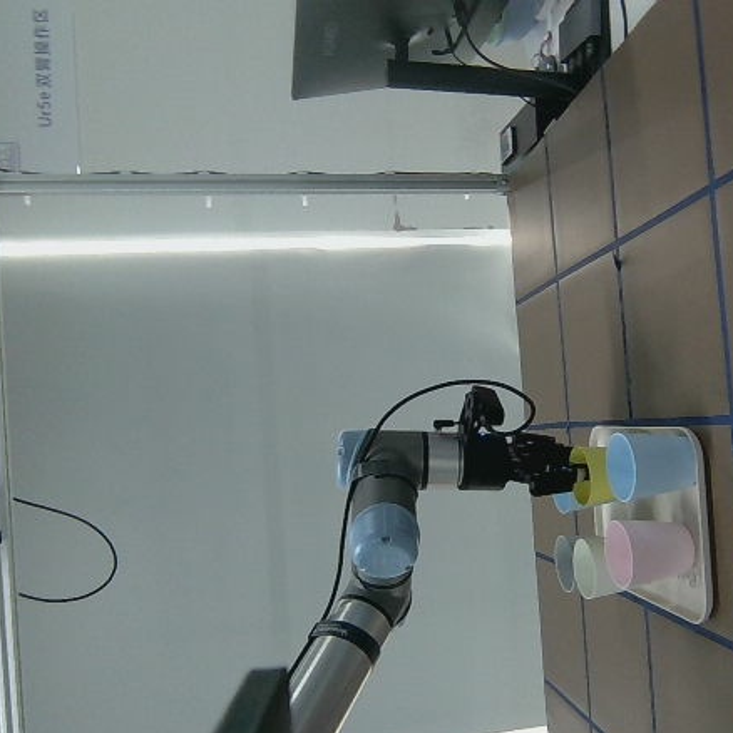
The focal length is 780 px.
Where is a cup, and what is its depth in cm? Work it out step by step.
Pixel: (643, 551)
Endpoints: (604, 554), (695, 554)
Apparent size = 695 - 604 = 91 px
Real size: about 10.1 cm
Distance from the camera = focal length * real size / apparent size = 780 * 10.1 / 91 = 86.6 cm
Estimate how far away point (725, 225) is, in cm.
78.3
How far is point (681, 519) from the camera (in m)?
0.900
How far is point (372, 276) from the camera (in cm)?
271.6
